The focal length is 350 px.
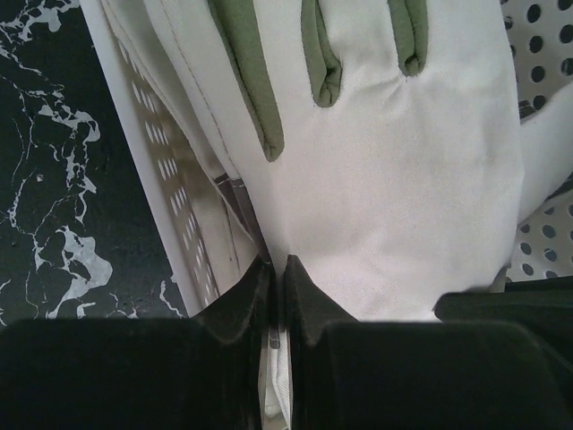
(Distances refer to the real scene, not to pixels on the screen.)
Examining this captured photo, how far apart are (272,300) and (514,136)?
0.424 ft

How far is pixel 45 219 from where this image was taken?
0.192m

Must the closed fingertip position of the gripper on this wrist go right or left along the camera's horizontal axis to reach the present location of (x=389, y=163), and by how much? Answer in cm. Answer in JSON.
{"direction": "right", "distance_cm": 5.1}

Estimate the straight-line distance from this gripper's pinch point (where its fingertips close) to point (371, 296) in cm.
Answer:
5.5

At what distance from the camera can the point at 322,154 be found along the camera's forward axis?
0.497 feet

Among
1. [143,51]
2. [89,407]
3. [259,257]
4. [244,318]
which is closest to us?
[89,407]

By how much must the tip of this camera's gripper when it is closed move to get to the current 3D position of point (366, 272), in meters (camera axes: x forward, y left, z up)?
(0.020, -0.043, -0.008)

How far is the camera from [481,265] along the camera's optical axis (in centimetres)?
16.6

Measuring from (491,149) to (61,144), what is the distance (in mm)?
216

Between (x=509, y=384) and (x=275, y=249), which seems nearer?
(x=509, y=384)

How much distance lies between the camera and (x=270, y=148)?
140 mm

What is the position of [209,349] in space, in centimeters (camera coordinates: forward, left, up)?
(3.8, 0.8, -1.4)

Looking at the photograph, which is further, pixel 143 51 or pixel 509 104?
pixel 509 104

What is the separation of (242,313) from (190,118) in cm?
7.3

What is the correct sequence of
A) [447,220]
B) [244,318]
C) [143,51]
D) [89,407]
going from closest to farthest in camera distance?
[89,407] < [244,318] < [143,51] < [447,220]

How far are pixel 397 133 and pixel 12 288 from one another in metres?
0.220

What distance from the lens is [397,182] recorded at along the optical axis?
0.161m

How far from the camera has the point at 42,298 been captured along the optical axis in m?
0.199

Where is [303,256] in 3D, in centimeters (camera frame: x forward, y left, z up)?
(15.8, -1.1, -1.7)

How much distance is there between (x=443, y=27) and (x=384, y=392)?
162 millimetres

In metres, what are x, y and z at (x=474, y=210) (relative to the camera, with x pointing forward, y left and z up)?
(0.161, -0.090, 0.003)

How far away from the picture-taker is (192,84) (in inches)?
4.60

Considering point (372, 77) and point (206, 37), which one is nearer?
point (206, 37)

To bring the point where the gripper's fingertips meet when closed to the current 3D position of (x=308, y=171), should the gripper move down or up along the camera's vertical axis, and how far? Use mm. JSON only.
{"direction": "up", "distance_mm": 39}

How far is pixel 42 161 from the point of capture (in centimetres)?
18.7

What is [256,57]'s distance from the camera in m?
0.126

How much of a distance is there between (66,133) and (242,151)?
0.119 metres
